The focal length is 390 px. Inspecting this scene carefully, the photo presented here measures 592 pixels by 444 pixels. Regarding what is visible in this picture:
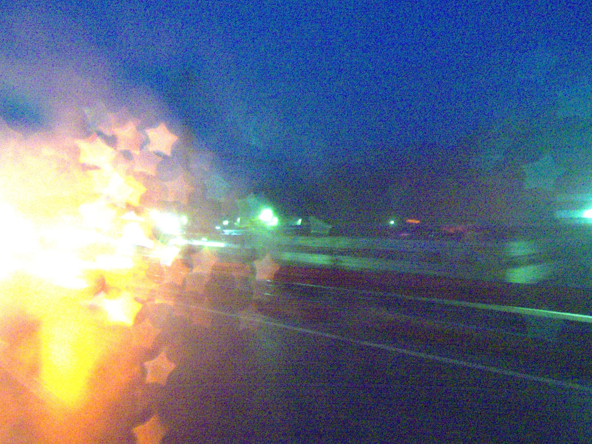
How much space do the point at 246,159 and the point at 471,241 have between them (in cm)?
2304

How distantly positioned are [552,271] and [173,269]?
40.0m

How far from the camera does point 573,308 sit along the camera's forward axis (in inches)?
184

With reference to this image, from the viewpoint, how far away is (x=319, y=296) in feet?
70.6

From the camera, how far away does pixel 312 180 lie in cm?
2875

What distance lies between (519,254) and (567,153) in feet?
53.4

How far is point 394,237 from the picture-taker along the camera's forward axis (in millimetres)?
47329

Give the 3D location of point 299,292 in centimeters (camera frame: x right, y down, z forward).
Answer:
(20, 398, 2256)

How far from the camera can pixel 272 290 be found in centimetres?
2368

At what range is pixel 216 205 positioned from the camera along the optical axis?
130 feet

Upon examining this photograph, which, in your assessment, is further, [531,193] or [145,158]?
[531,193]

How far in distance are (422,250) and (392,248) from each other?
138 inches

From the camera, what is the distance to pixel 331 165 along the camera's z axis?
28579mm

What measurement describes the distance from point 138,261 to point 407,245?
35627 mm

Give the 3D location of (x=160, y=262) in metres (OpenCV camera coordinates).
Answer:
(-3.72, 1.07, 10.62)

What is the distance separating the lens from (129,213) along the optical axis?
54018 mm

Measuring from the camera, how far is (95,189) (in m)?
59.7

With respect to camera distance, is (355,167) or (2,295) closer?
(2,295)

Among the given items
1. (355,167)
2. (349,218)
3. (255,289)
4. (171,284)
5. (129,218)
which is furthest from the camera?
(129,218)

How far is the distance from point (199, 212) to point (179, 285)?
96.1 feet

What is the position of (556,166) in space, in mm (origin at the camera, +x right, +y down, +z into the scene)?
(12644, -2627, 19674)

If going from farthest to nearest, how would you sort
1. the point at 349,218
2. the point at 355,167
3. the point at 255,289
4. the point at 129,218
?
the point at 129,218 → the point at 349,218 → the point at 355,167 → the point at 255,289

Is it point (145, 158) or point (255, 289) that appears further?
point (255, 289)
